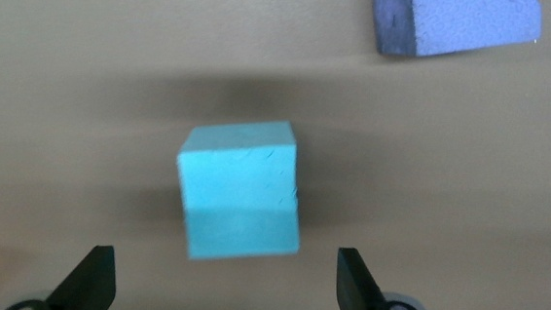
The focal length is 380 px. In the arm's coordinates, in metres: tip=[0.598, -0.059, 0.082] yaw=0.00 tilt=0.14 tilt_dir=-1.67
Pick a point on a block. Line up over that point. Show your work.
Block: pixel (240, 188)
Spot straight below the gripper: (232, 217)
Error right in the image ≈ 0.005 m
Error up in the image ≈ 0.016 m
Image right, in the arm's axes = (cos(yaw), sin(yaw)) = (cos(0.00), sin(0.00)) = (1.000, 0.000)
Image up, in the arm's axes = (-sin(yaw), cos(yaw)) = (0.000, 1.000)
Move = error right × image right + error up × image up = 0.005 × (1.000, 0.000) + 0.016 × (0.000, 1.000) = (0.005, 0.016) m
Goal = tip + move = (0.598, -0.059) + (0.005, 0.016) = (0.603, -0.043) m
Length of the move = √(0.005² + 0.016²) = 0.017 m
Already lined up (within 0.02 m)? 0.017 < 0.02, so yes
